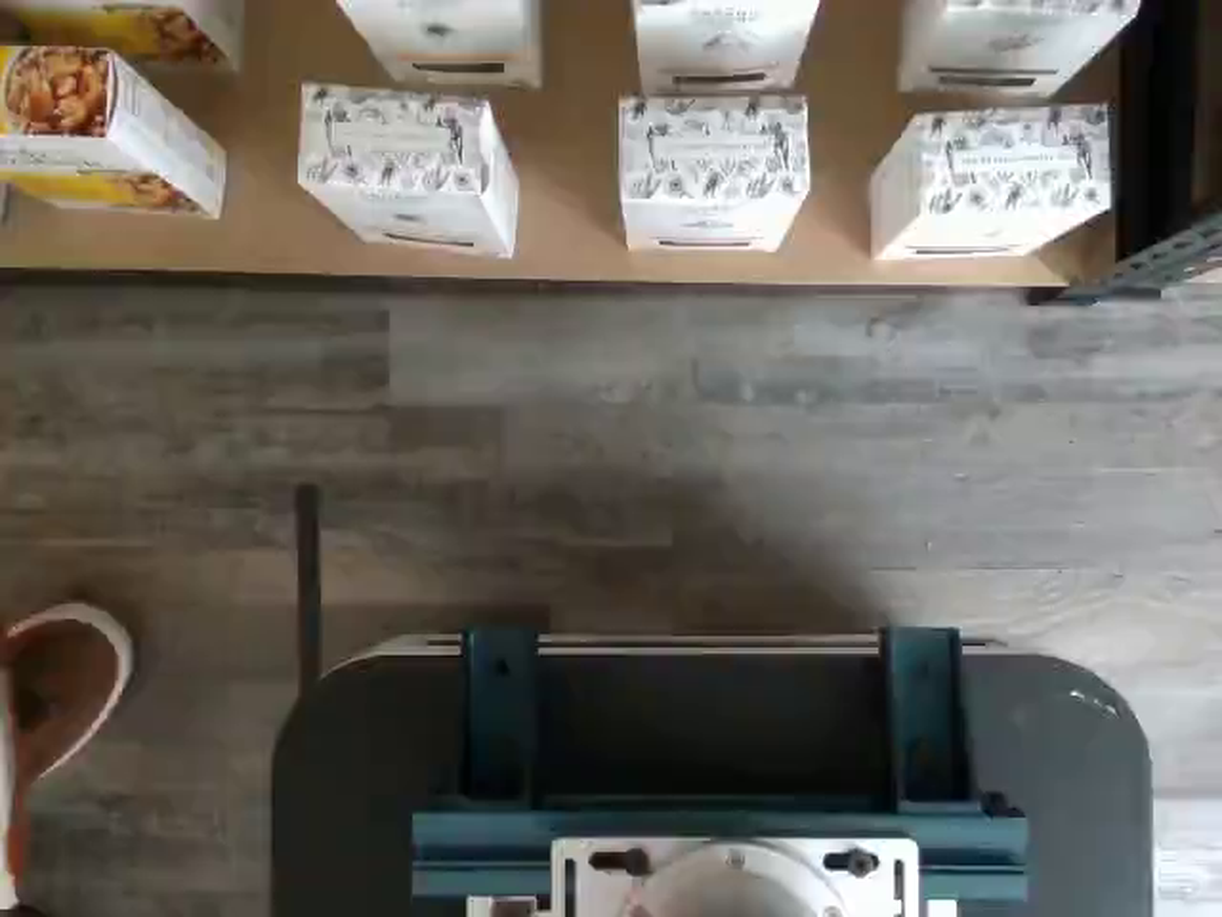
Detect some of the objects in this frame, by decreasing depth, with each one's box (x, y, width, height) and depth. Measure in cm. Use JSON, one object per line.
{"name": "brown shoe", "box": [0, 604, 134, 309], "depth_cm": 100.4}
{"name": "white patterned box", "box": [634, 0, 185, 94], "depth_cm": 85.5}
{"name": "white patterned box", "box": [899, 0, 241, 97], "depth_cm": 83.1}
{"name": "white patterned box", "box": [298, 84, 221, 174], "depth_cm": 75.7}
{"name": "white patterned box", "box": [619, 96, 191, 156], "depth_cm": 75.3}
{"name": "white patterned box", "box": [871, 105, 242, 155], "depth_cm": 75.1}
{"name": "yellow food box", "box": [0, 46, 225, 172], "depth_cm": 74.5}

